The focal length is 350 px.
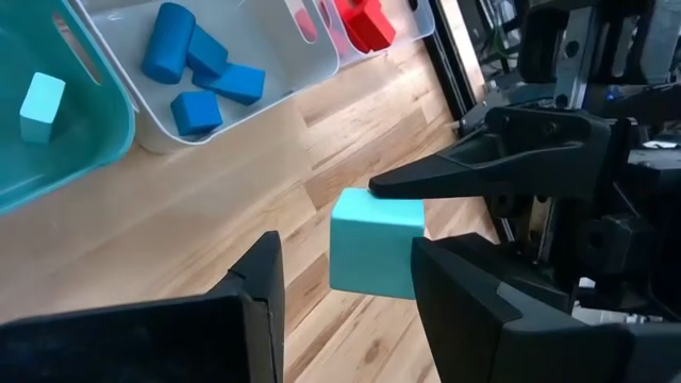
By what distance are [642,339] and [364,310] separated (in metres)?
0.43

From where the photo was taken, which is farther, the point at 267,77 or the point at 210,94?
the point at 267,77

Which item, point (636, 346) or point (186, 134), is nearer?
point (636, 346)

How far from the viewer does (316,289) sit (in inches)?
15.71

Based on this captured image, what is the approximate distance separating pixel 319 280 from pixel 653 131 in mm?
329

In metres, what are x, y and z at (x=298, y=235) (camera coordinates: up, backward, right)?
(-0.046, -0.392, -0.050)

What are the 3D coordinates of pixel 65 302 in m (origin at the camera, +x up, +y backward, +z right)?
(-0.079, -0.249, -0.202)

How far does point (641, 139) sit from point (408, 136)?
1.350 feet

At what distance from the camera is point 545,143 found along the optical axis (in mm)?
155

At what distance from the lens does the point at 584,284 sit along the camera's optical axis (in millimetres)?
169

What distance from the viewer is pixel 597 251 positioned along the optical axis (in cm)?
15.0

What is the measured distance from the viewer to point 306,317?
0.39 meters

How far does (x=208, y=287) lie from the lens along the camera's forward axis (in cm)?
31.8

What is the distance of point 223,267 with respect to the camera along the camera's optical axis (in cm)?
33.0

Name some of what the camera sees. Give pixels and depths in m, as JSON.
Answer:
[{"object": "light teal block", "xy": [371, 250], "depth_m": 0.128}]

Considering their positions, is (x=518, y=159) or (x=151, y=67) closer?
(x=518, y=159)

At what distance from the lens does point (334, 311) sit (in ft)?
1.36

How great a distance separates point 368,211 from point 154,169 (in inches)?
9.53
